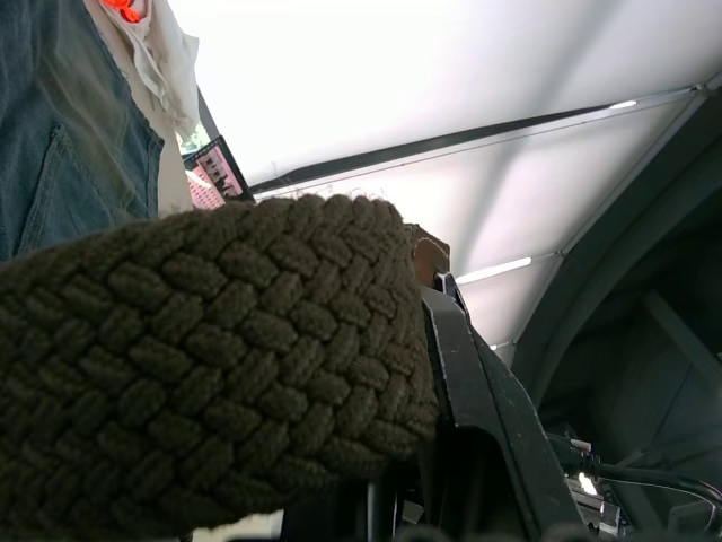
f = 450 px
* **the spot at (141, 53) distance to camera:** 0.56 m.
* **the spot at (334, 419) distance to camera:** 0.06 m.
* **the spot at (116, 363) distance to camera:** 0.05 m.
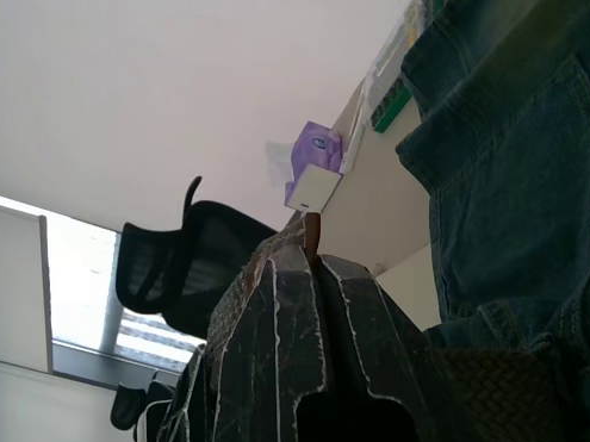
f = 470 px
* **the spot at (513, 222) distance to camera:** 0.28 m.
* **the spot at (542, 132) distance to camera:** 0.28 m.
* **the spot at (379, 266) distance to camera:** 0.46 m.
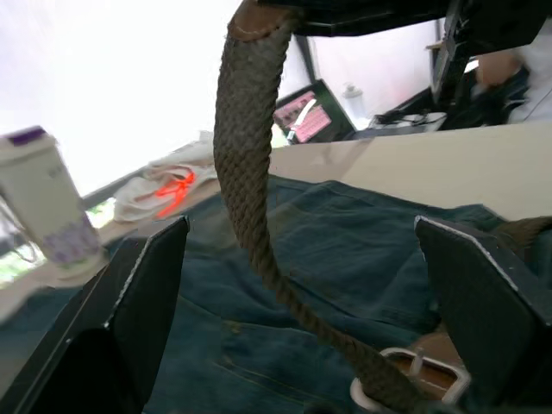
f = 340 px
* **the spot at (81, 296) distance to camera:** 0.06 m.
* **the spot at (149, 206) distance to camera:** 0.58 m.
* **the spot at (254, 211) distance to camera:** 0.12 m.
